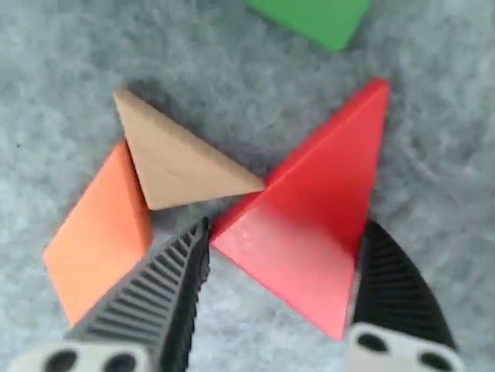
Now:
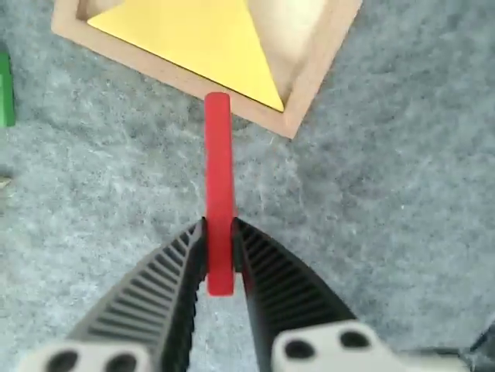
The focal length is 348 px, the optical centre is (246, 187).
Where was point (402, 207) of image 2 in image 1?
out of view
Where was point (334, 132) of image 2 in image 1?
out of view
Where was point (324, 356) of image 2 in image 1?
on the gripper
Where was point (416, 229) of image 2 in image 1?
out of view
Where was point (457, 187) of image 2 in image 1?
out of view
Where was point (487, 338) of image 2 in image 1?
out of view
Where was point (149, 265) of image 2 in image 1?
on the gripper
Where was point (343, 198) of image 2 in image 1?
out of view
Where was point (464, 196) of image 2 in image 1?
out of view
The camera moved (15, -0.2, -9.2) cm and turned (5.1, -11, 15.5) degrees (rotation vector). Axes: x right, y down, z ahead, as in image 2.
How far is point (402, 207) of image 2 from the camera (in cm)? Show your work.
Match in image 1: out of view, so can't triangulate
Depth by eye ≈ 19.1 cm
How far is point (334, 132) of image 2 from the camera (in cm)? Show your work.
Match in image 1: out of view, so can't triangulate
Depth by eye ≈ 17.8 cm
